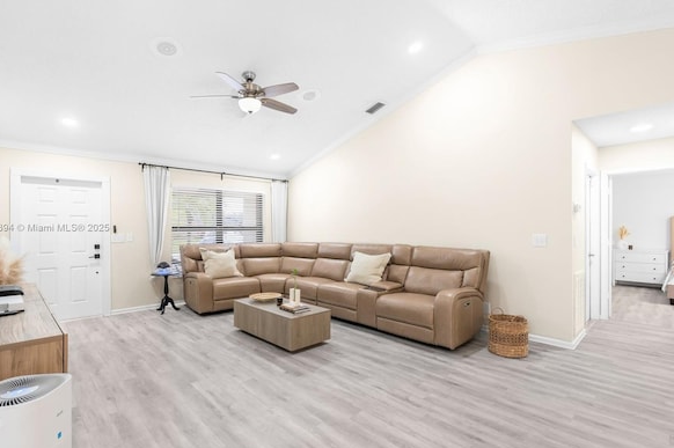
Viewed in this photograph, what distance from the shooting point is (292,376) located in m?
2.76

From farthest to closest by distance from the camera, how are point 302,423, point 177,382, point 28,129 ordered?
point 28,129
point 177,382
point 302,423

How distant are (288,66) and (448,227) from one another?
106 inches

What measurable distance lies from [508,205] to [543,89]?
1.24 metres

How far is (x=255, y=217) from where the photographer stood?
6.57 metres

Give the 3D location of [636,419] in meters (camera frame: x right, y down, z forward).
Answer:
(1.91, 1.25, 2.17)

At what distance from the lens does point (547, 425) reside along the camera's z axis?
6.86 ft

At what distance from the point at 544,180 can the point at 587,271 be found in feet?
5.17

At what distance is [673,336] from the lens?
3.73 meters

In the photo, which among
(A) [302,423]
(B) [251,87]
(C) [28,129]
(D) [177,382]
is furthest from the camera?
(C) [28,129]

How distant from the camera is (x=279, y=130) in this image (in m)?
5.00

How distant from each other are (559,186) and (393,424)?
285 centimetres

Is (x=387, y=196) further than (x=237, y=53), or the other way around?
(x=387, y=196)

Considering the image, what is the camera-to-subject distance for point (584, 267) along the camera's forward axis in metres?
3.89

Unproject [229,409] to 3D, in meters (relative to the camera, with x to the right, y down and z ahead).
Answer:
(-0.73, 1.27, 2.27)

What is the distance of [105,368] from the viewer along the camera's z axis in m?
2.91

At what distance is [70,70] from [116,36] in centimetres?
67

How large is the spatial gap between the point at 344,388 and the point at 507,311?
88.0 inches

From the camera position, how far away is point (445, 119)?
4.34 meters

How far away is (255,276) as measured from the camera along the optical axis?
559 centimetres

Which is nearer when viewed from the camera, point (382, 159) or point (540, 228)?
point (540, 228)

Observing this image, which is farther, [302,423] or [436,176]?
[436,176]

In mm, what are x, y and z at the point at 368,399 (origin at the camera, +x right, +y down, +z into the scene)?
(227, 1263, 2399)
